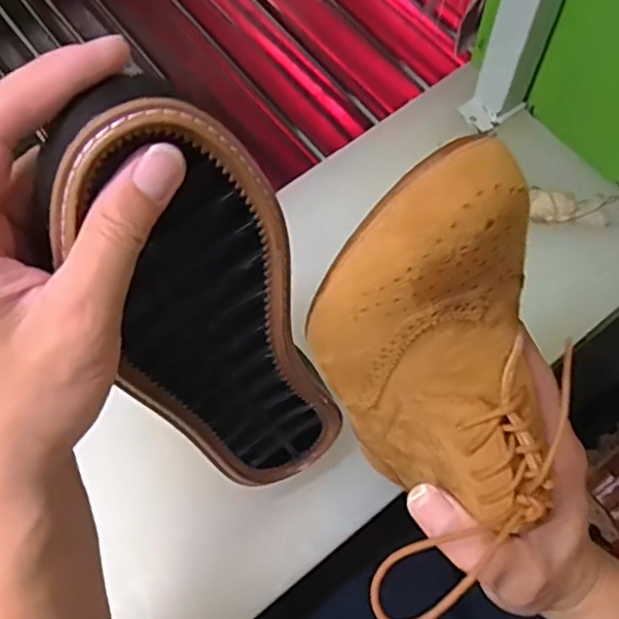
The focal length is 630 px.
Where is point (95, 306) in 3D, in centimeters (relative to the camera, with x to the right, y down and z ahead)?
(-7.3, -0.1, 21.6)

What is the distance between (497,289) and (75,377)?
151mm

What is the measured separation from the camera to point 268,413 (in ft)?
1.225

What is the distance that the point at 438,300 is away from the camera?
0.711 ft

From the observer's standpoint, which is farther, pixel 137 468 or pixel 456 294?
pixel 137 468

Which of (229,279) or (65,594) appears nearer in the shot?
(65,594)

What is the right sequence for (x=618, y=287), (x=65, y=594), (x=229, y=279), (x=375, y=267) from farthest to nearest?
(x=618, y=287), (x=229, y=279), (x=65, y=594), (x=375, y=267)

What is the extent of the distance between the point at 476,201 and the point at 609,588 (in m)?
0.258

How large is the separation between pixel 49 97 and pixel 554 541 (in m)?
0.285

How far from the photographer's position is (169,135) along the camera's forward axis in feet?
0.748

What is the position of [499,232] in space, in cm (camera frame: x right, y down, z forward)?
(6.0, -2.4, 19.9)

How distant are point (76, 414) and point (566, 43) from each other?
0.429 m

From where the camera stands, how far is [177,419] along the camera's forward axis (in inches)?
12.52

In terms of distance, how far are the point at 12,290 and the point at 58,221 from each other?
0.028 metres

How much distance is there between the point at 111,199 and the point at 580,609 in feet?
1.029

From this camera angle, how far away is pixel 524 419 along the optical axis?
0.252m

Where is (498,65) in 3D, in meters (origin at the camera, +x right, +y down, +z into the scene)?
(0.146, -0.189, 0.491)

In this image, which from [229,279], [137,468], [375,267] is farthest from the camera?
[137,468]

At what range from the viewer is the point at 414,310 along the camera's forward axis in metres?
0.218

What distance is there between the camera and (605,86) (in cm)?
46.2

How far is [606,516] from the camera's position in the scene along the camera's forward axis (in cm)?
63.5

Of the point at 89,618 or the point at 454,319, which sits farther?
the point at 89,618

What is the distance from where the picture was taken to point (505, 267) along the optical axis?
223 millimetres
